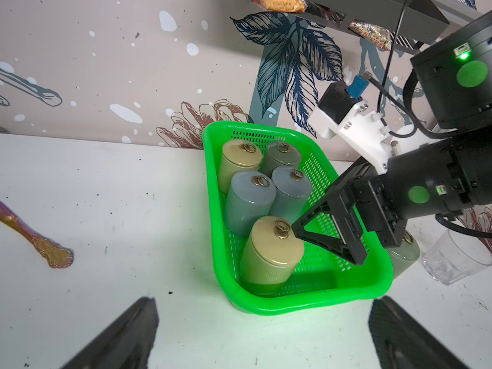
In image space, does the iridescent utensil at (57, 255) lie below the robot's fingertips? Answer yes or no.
no

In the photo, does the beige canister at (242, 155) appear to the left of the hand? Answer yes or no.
yes

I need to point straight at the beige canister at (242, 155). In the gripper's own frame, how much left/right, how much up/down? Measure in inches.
1.6 in to the left / 3.2 in down

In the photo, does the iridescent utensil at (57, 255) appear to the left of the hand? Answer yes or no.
yes

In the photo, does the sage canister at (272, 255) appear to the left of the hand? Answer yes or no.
no

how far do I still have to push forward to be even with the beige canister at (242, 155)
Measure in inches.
13.6 in

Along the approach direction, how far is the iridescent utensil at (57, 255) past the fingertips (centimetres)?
17.3 cm

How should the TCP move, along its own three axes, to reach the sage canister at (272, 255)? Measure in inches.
0.4 in to the right / 5.4 in down / 6.4 in forward

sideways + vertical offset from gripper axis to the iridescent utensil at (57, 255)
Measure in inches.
11.1 in to the left / 5.8 in down

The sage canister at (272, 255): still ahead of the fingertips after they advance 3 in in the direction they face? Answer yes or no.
yes

